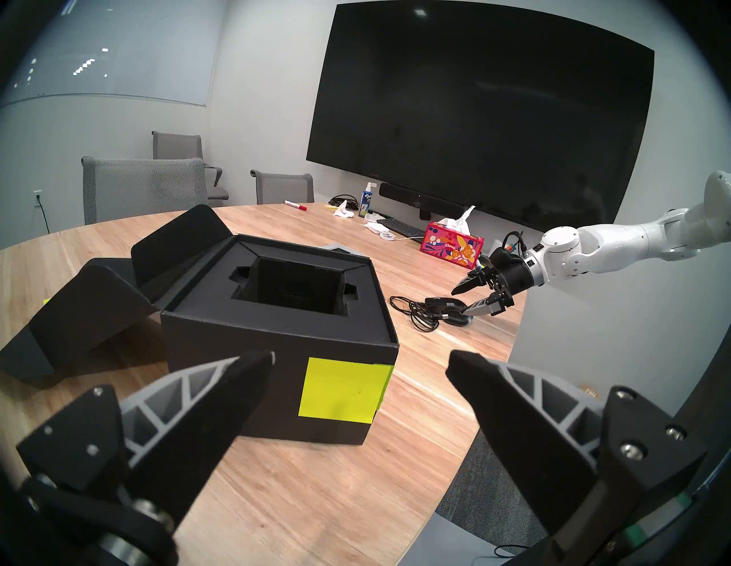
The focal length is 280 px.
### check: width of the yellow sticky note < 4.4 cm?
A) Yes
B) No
B

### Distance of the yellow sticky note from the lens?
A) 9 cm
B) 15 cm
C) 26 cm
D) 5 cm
C

